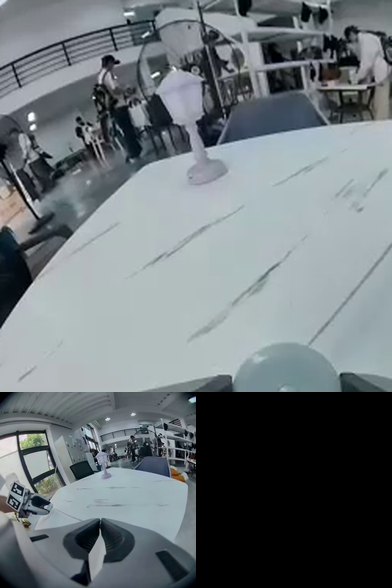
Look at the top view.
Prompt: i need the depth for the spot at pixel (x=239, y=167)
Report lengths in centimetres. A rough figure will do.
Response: 45 cm

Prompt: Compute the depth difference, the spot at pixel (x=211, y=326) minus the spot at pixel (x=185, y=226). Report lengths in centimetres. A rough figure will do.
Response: -16 cm

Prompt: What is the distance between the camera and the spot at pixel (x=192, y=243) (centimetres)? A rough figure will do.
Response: 27 cm

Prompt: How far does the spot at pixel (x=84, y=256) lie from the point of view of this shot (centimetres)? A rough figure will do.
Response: 36 cm

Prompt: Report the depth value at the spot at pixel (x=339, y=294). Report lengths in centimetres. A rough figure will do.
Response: 13 cm

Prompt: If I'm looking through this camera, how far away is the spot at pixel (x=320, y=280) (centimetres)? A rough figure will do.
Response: 15 cm

